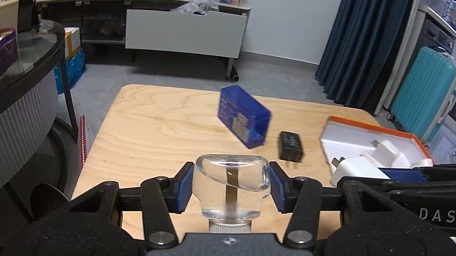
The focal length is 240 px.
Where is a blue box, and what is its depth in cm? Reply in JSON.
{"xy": [247, 118], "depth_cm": 32.4}
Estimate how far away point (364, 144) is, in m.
0.391
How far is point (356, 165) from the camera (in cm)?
16.4
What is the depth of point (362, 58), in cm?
126.8
